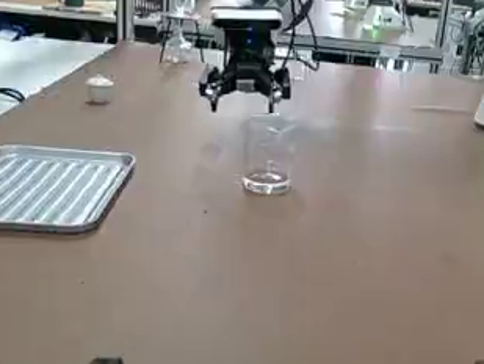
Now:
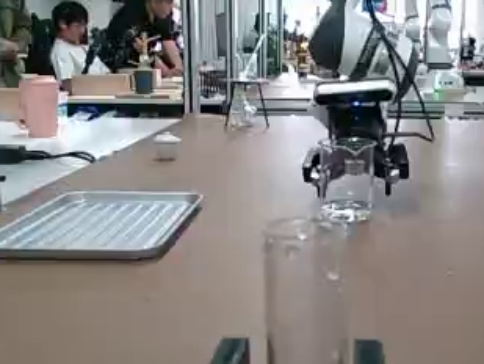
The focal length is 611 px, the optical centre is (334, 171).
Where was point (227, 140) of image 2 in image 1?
[162, 79]
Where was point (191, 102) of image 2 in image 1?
[125, 29]
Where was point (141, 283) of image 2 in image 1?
[75, 262]
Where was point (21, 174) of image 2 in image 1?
out of view
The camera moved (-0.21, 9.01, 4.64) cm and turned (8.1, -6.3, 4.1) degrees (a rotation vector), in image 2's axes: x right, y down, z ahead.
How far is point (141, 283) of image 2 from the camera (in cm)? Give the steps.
In image 1: (75, 262)
Lens distortion: small
With the camera's turn undone = (75, 262) rotated by (-8.1, 6.3, -4.1) degrees = (154, 363)
Disparity in y = 363 - 283 = 80 px
Pixels from centre = 363 - 171 = 192 px
Depth = (focal length · move down - pixels from centre · move ahead) / disparity = (611 · 9.01 - 192 · 4.64) / 80 = (5505.11 - 890.88) / 80 = 4614.23 / 80 = 57.7 cm
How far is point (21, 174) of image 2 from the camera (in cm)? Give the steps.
In image 1: out of view, so can't triangulate
Estimated depth ≈ 106.0 cm
